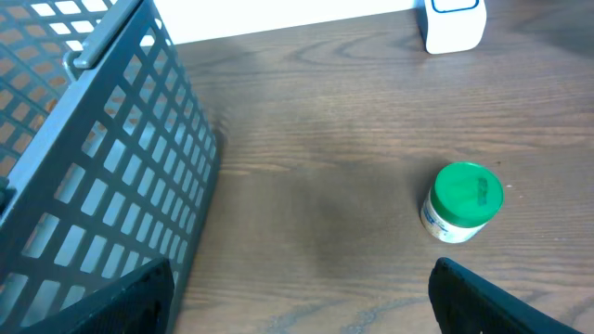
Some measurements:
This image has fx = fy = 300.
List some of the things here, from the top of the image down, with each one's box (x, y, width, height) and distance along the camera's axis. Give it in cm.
- gray plastic basket: [0, 0, 219, 333], 24.6 cm
- white plastic container: [416, 0, 70, 54], 47.3 cm
- small jar with green lid: [420, 162, 84, 81], 29.9 cm

